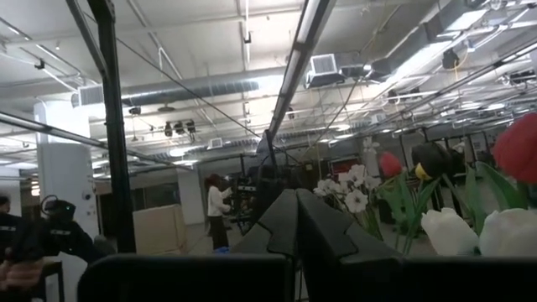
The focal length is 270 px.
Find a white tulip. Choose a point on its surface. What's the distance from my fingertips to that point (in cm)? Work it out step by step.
Where the fingertips would meet: pixel (295, 198), depth: about 10.9 cm
White tulip: pixel (454, 238), depth: about 21.9 cm
Forward = object depth - fingertip depth = 21.9 - 10.9 = 11.0 cm
Right of the fingertips: about 14.0 cm
Down from the fingertips: about 5.2 cm
Total distance = sqrt(forward^2 + right^2 + down^2) = sqrt(11.0^2 + 14.0^2 + 5.2^2) = 18.5 cm
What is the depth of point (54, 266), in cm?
268.1
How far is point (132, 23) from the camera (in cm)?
280.7
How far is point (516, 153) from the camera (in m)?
0.170
